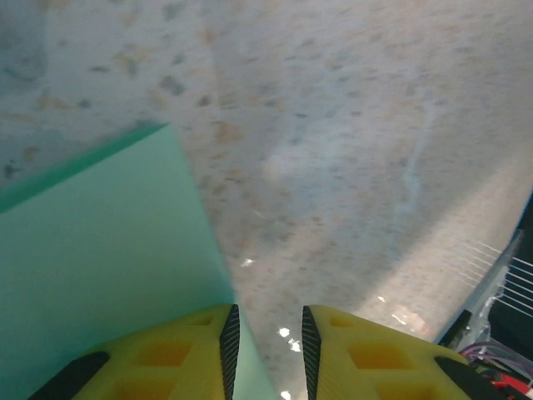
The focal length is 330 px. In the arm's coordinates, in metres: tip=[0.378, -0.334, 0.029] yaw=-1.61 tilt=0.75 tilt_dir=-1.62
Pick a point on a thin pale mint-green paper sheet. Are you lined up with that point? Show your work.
Thin pale mint-green paper sheet: at (110, 253)
Going straight down, the gripper lands at: (241, 293)
Error right in the picture ~ -0.034 m
Error up in the picture ~ 0.037 m
Picture right, in the arm's axes = (cos(yaw), sin(yaw)) = (cos(-1.61), sin(-1.61)) = (-0.039, -0.999)
Picture up, in the arm's axes = (-sin(yaw), cos(yaw)) = (0.999, -0.039)
Move = error right * picture right + error up * picture up = -0.034 * (-0.039, -0.999) + 0.037 * (0.999, -0.039) = (0.038, 0.033) m
New position = tip + move = (0.378, -0.334) + (0.038, 0.033) = (0.416, -0.301) m
Length of the move = sqrt(0.038**2 + 0.033**2) = 0.050 m
Lined up (within 0.02 m)? 0.050 >= 0.02, so no
